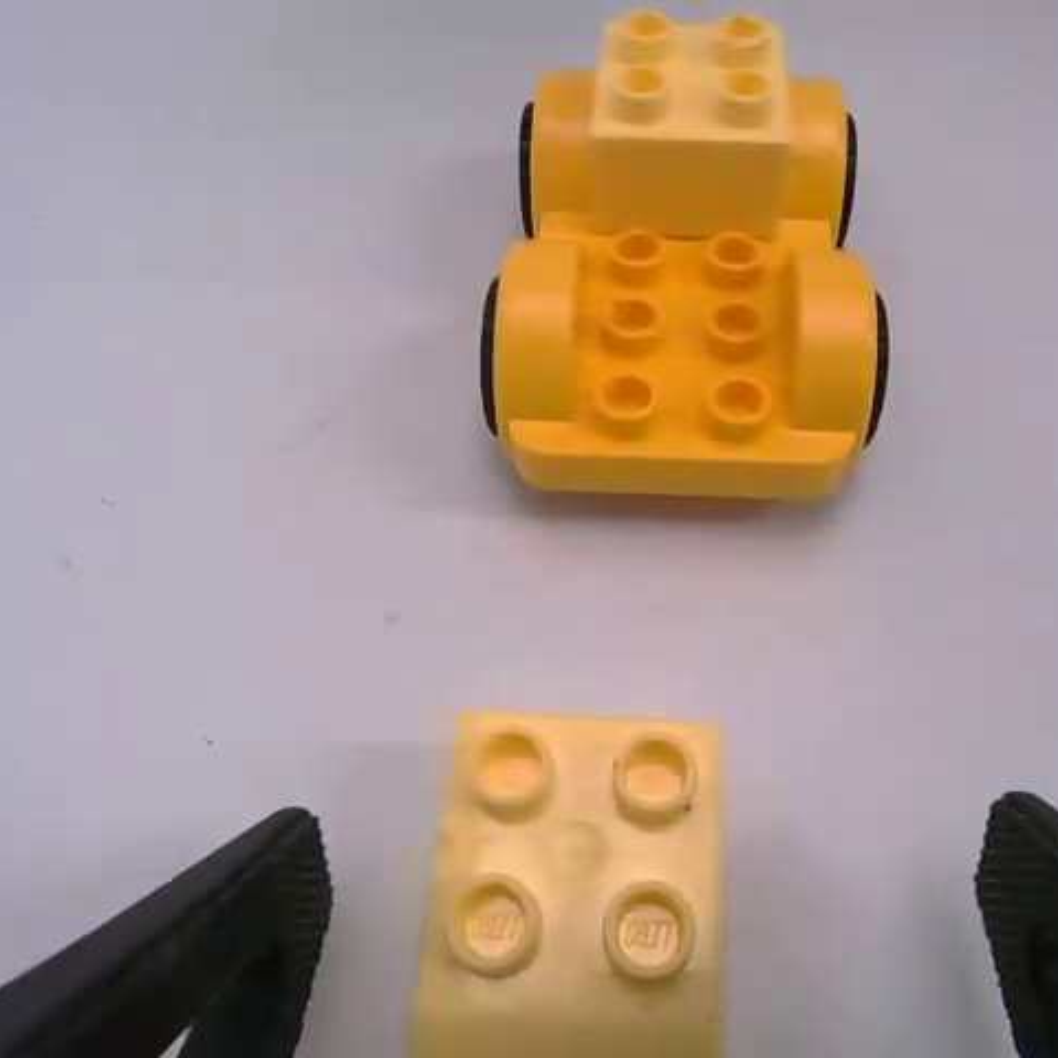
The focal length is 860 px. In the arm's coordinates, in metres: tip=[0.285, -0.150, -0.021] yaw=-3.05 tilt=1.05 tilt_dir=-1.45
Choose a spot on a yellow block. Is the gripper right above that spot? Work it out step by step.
Yellow block: pixel (571, 902)
Where the gripper would land: (653, 849)
Offset right in the picture: about -0.009 m
Offset up in the picture: about -0.006 m
Picture right, in the arm's axes = (cos(yaw), sin(yaw)) = (cos(-3.05), sin(-3.05)) = (-0.996, -0.091)
Picture up, in the arm's axes = (-sin(yaw), cos(yaw)) = (0.091, -0.996)
Move = offset right * picture right + offset up * picture up = -0.009 * (-0.996, -0.091) + (-0.006) * (0.091, -0.996) = (0.008, 0.007) m
Target = tip + move = (0.285, -0.150) + (0.008, 0.007) = (0.293, -0.143) m
Length of the move = sqrt(0.008^2 + 0.007^2) = 0.011 m
Lined up (within 0.02 m)? 0.011 < 0.02, so yes
